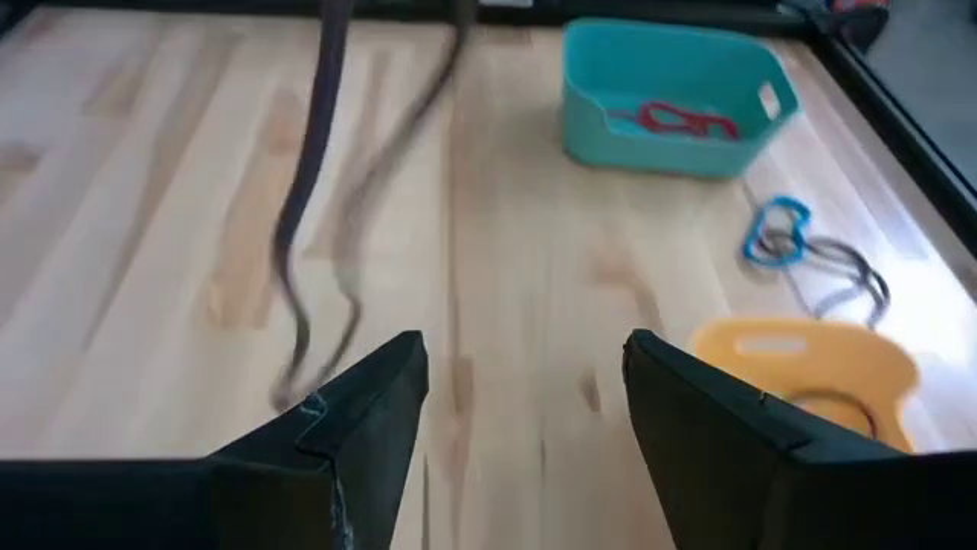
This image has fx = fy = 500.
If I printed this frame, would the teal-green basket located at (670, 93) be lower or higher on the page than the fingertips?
In the frame, the teal-green basket located at (670, 93) appears higher than the fingertips.

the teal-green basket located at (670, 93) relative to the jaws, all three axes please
13.8 centimeters right, 4.9 centimeters up and 32.8 centimeters forward to reach the teal-green basket.

